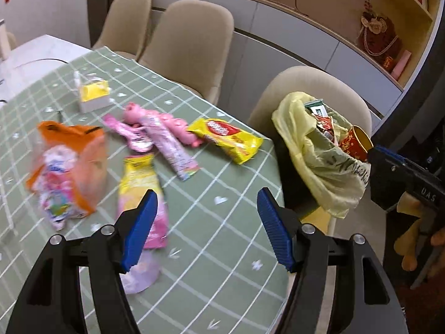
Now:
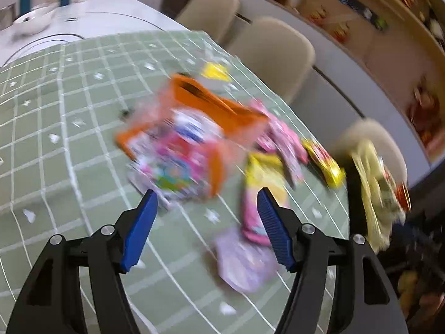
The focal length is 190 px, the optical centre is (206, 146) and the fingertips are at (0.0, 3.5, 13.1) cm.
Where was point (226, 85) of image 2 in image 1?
[111, 97]
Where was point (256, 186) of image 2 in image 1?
[125, 191]
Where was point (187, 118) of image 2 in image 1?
[50, 157]
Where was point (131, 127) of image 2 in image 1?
[32, 174]
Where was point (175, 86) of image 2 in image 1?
[43, 131]
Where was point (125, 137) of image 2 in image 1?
[31, 183]
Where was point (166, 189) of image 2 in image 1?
[56, 214]
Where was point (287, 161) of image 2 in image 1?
[166, 155]
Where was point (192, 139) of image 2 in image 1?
[58, 171]
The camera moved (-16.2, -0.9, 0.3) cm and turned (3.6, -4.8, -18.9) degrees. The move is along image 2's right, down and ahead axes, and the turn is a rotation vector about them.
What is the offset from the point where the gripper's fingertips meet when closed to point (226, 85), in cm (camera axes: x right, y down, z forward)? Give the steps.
Same point in image 1: (111, 97)
Lens distortion: too large to triangulate
Estimated depth ≈ 34.1 cm
Right of the camera ≈ 3.8 cm
Down from the camera ≈ -11.5 cm
Offset = (right, down, depth) - fingertips = (3.8, -11.5, 34.1) - (0.0, 3.5, 13.1) = (3.8, -15.0, 21.0) cm
If I closed now, would that point be between the fingertips? no
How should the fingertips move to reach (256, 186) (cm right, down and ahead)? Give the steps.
Same point in image 1: (125, 191)
Lens distortion: too large to triangulate
Estimated depth ≈ 22.5 cm
Right of the camera ≈ 6.1 cm
Down from the camera ≈ 5.0 cm
Offset = (right, down, depth) - fingertips = (6.1, 5.0, 22.5) - (0.0, 3.5, 13.1) = (6.1, 1.5, 9.4) cm
If I closed now, would that point be between the fingertips? no
